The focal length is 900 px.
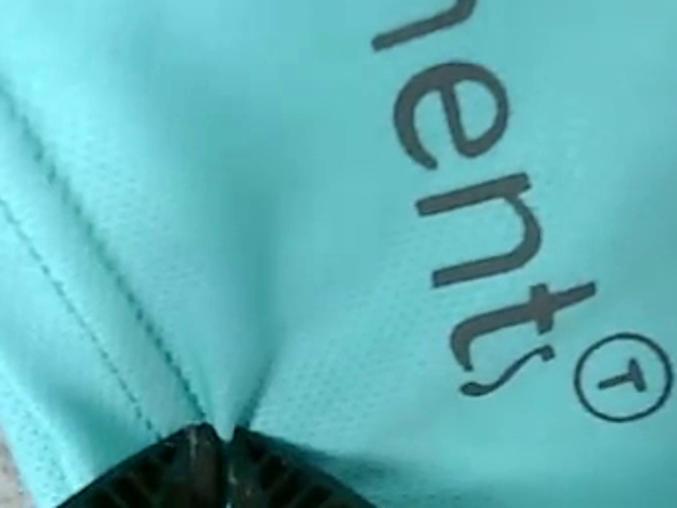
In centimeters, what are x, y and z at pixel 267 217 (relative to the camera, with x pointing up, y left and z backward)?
(0.5, 0.9, -11.2)

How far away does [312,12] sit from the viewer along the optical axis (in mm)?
106

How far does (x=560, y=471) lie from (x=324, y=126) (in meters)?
0.055

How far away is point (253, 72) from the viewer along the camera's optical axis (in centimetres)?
10.7

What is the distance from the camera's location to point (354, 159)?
0.111 meters

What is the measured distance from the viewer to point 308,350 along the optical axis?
0.384 feet

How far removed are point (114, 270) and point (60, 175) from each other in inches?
0.53

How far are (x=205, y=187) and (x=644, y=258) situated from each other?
0.178 feet

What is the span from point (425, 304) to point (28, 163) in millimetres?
52

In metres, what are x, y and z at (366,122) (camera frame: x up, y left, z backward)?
(0.016, -0.003, -0.109)

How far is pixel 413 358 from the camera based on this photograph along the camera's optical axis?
0.117m

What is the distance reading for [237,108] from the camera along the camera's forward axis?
0.354 ft

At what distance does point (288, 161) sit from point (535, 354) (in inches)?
1.56

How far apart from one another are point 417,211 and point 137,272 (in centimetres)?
3.6

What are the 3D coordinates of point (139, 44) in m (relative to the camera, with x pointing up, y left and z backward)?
(0.024, 0.023, -0.105)

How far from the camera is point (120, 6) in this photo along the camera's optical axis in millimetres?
104

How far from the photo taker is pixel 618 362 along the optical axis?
117 millimetres

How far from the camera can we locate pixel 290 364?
11.7 centimetres
